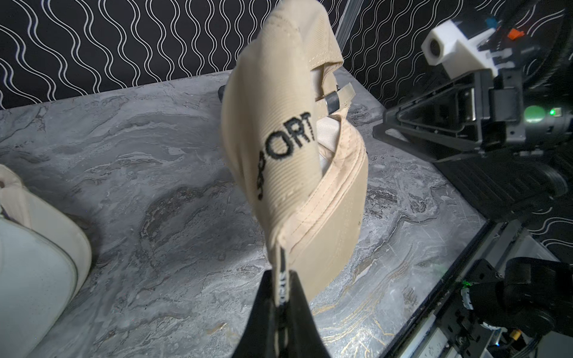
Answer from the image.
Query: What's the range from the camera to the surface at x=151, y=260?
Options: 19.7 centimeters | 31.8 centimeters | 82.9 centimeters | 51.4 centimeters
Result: 31.8 centimeters
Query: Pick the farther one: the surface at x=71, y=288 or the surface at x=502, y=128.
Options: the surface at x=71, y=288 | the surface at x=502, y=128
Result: the surface at x=71, y=288
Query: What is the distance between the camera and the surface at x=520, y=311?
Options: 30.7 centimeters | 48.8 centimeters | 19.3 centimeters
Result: 30.7 centimeters
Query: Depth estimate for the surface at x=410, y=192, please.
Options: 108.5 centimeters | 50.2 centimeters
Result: 50.2 centimeters
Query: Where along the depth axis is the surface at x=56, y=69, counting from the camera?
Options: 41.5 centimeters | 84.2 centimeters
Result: 41.5 centimeters
